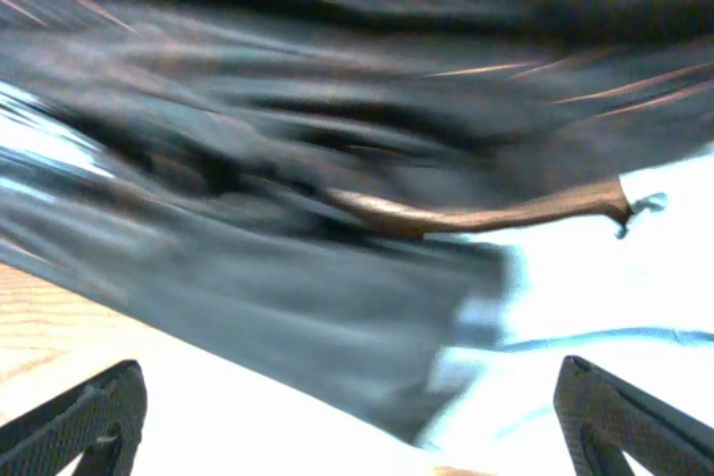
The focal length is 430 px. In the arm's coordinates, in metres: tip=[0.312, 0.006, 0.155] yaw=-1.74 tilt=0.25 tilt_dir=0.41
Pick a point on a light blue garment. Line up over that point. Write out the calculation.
Light blue garment: pixel (648, 303)
Going straight down, the gripper lands at: (386, 233)
Error right in the picture ≈ 0.148 m
Error up in the picture ≈ -0.033 m
Picture right, in the arm's axes = (cos(yaw), sin(yaw)) = (cos(-1.74), sin(-1.74)) = (-0.168, -0.986)
Picture up, in the arm's axes = (-sin(yaw), cos(yaw)) = (0.986, -0.168)
Move = error right × picture right + error up × picture up = 0.148 × (-0.168, -0.986) + (-0.033) × (0.986, -0.168) = (-0.057, -0.140) m
Goal = tip + move = (0.312, 0.006) + (-0.057, -0.140) = (0.255, -0.134) m
Distance to move = √((-0.057)² + (-0.140)²) = 0.151 m
Lined up before the move (within 0.02 m)? 0.151 ≥ 0.02, so no
